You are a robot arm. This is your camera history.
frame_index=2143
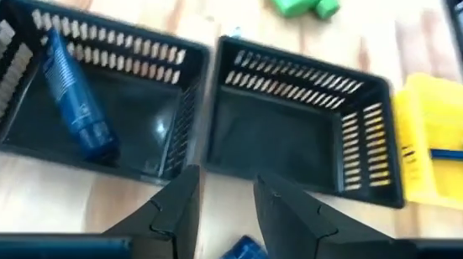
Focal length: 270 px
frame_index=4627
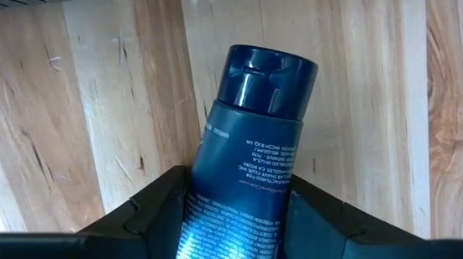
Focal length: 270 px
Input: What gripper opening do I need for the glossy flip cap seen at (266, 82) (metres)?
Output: 0.018 meters
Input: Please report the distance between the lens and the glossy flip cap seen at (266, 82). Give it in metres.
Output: 0.077 meters
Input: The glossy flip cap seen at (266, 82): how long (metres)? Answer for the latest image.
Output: 0.026 meters
